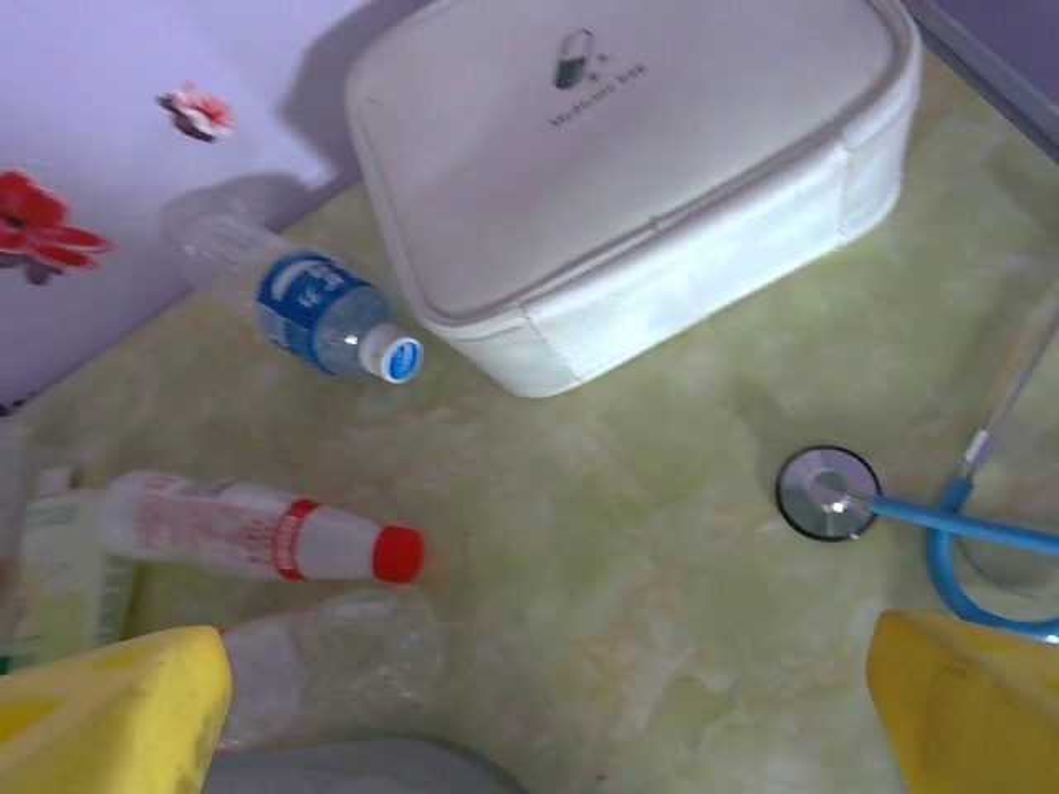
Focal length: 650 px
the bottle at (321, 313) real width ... 0.064 m.
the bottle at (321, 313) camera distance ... 0.380 m.
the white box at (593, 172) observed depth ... 0.301 m.
